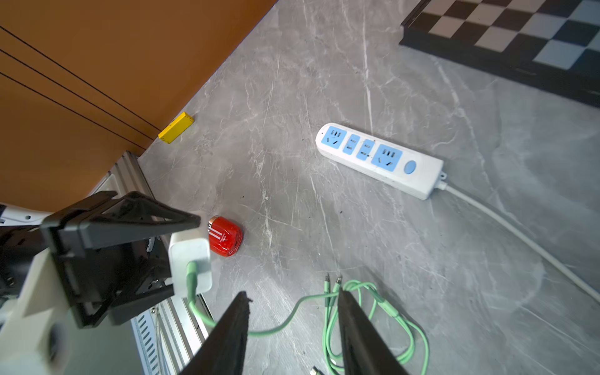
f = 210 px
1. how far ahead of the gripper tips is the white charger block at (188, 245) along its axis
7.4 cm.
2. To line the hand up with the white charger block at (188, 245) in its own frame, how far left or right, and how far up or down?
9.0 cm to the left / 3.5 cm down.
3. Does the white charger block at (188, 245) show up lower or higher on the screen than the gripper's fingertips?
Higher.
